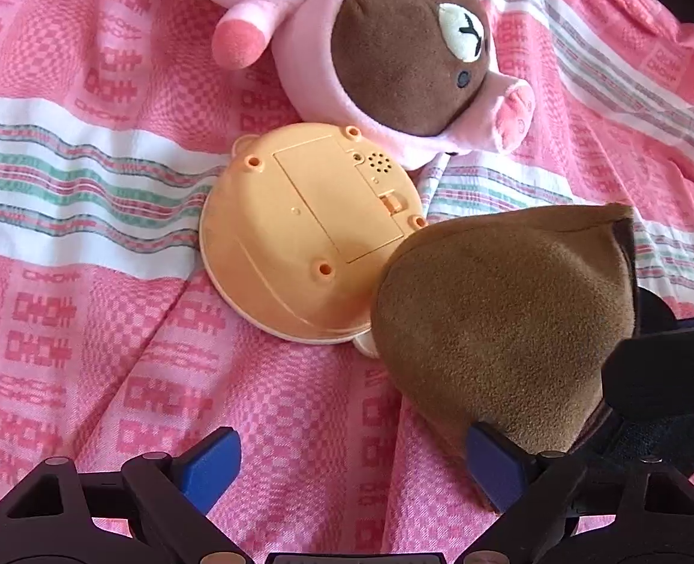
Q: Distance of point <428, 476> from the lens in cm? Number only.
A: 16.5
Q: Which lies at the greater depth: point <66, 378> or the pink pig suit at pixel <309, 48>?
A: pink pig suit at pixel <309, 48>
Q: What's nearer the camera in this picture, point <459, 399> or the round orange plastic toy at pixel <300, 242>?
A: point <459, 399>
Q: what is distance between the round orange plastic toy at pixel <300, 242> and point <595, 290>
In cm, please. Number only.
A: 10.9
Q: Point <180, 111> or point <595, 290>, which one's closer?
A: point <595, 290>
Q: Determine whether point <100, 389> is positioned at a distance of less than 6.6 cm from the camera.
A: No
